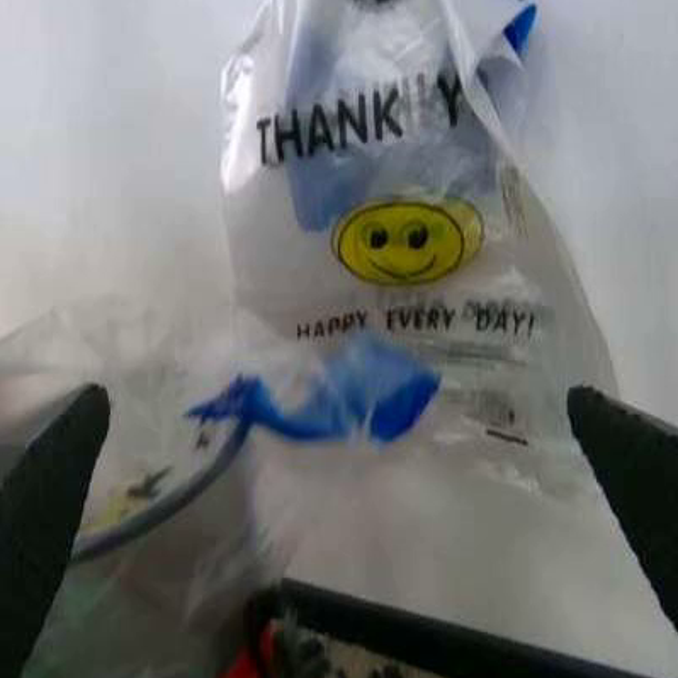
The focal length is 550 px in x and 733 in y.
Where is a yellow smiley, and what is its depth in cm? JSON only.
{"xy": [388, 242], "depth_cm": 46.7}
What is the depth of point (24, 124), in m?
0.710
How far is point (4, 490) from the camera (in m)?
0.080
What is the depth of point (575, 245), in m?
0.401
